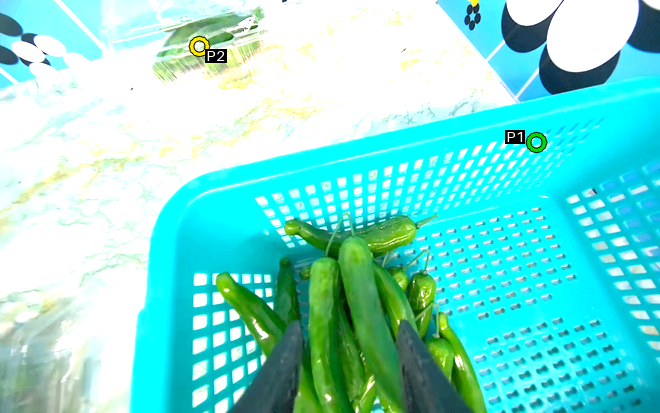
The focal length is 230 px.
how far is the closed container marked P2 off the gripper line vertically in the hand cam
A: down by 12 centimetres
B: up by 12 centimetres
B
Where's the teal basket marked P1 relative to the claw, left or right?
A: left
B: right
B
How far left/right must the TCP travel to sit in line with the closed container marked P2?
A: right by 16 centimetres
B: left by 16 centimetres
B
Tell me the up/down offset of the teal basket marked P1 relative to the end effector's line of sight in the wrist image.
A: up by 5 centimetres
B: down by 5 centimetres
A
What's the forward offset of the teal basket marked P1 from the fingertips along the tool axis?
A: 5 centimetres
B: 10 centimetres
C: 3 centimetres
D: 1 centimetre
B
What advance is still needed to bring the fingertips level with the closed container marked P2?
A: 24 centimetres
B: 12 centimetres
A
